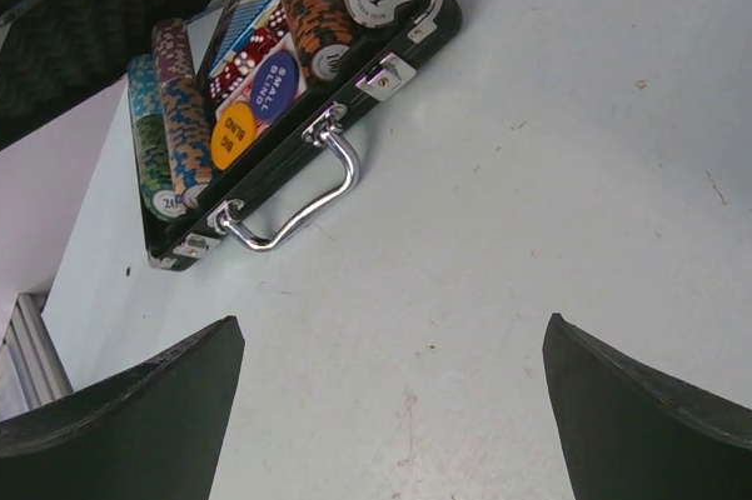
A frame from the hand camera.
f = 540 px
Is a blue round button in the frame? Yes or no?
yes
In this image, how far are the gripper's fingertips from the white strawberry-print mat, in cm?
The camera can't see the white strawberry-print mat from here.
